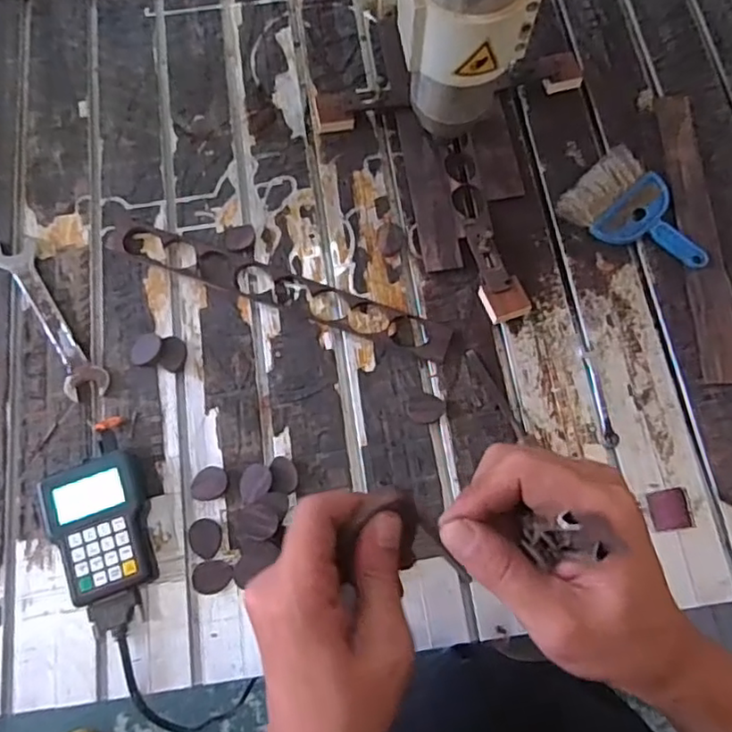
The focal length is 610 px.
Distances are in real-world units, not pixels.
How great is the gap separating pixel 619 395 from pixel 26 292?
75.1 cm

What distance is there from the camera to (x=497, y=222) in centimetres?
81.6

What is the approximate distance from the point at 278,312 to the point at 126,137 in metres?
0.348

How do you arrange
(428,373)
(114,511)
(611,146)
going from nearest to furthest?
(114,511), (428,373), (611,146)

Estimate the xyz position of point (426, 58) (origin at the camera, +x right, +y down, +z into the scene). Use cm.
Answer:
(6.3, -32.1, 64.1)

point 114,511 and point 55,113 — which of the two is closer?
point 114,511

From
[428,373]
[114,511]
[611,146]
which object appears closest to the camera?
[114,511]

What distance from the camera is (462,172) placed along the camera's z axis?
83.7 cm

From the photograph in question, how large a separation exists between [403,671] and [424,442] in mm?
473

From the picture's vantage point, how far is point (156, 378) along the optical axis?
74.8 cm

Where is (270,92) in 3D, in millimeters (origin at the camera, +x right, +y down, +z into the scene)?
(-138, -393, 882)

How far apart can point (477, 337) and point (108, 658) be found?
0.552 meters

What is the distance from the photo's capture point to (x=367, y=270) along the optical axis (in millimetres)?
797

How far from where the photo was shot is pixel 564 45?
891 mm

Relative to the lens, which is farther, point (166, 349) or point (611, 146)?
point (611, 146)

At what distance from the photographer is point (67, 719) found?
1.299 metres

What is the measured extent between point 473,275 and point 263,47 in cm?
47.5

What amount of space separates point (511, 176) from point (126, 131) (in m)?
0.539

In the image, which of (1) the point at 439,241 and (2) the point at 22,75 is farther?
(2) the point at 22,75

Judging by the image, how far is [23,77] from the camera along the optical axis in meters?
0.897

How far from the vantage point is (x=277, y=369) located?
75.5cm

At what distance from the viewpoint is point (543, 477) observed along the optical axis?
249 mm

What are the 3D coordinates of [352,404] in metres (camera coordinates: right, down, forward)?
(-0.017, 0.047, 0.744)
